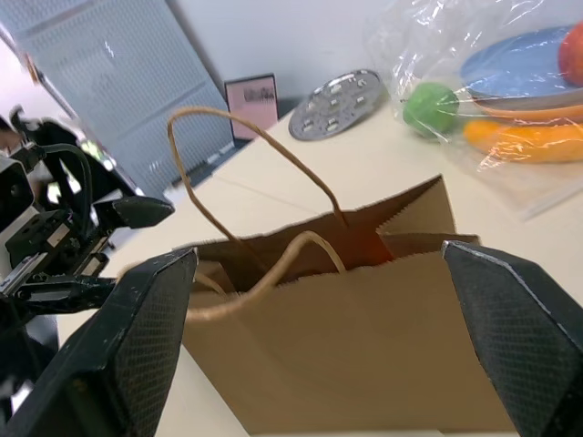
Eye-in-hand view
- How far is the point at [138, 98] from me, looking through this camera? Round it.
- 110 cm
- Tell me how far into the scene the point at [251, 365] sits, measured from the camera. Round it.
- 22 cm
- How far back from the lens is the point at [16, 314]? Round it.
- 21 cm
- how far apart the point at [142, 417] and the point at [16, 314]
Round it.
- 20 cm
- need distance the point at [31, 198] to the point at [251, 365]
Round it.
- 18 cm
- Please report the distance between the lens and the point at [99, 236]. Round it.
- 27 cm
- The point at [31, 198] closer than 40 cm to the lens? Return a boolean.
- true
